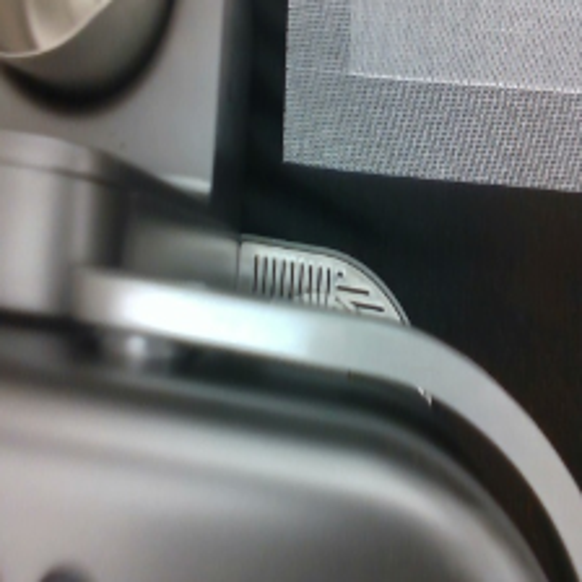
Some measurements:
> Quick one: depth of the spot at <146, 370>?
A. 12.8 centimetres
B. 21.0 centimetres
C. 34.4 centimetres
A.
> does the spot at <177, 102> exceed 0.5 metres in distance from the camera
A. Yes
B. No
B.
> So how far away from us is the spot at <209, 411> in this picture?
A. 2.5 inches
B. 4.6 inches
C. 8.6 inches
B.
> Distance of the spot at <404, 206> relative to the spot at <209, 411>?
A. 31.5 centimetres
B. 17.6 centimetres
A.
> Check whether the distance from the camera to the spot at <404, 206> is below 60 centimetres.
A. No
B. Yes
B.
